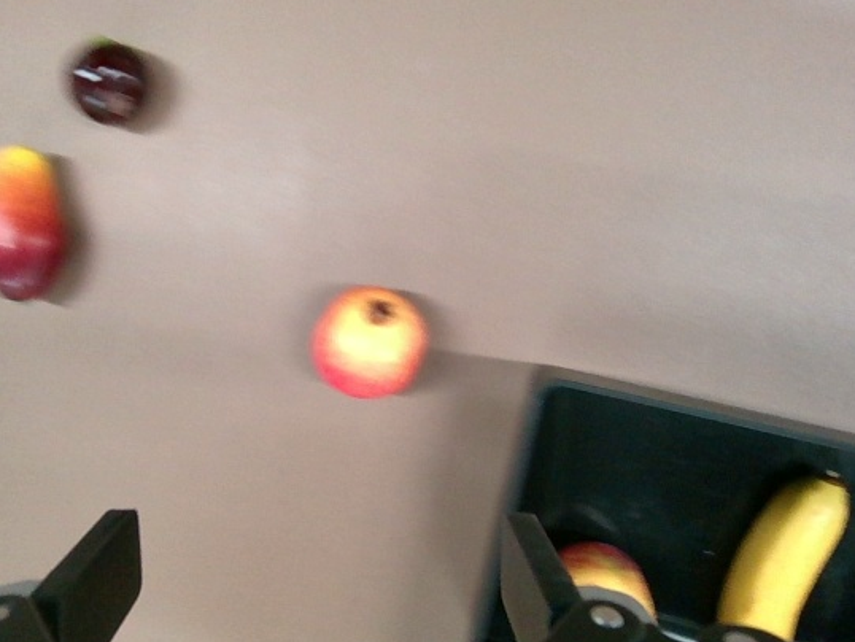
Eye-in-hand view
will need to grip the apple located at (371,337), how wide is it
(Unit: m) I'd estimate 0.074 metres.
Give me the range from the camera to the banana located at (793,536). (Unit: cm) Roughly 39.7 centimetres from the viewpoint.
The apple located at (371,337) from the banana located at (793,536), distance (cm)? Roughly 30.4 centimetres in a straight line.
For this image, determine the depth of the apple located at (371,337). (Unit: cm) The camera is 40.1 centimetres from the apple located at (371,337).
